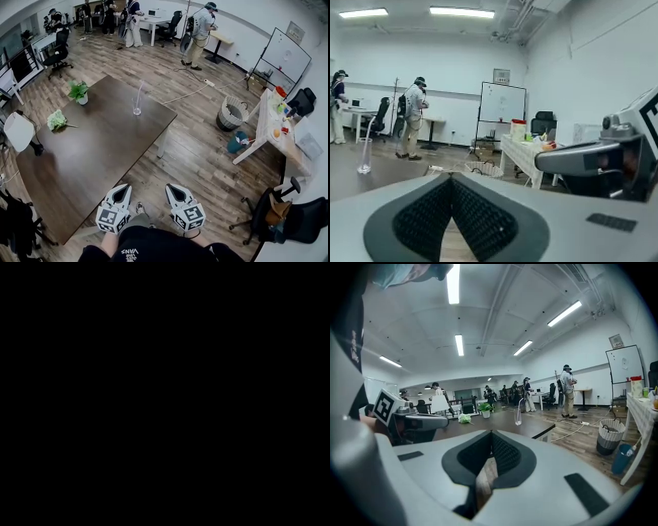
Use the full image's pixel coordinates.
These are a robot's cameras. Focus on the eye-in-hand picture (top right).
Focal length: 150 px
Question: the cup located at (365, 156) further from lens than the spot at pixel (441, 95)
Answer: no

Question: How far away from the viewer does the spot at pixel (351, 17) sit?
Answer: 2.21 m

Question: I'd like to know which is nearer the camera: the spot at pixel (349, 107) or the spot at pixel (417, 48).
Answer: the spot at pixel (349, 107)

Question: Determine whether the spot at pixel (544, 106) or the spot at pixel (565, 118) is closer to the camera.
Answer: the spot at pixel (565, 118)

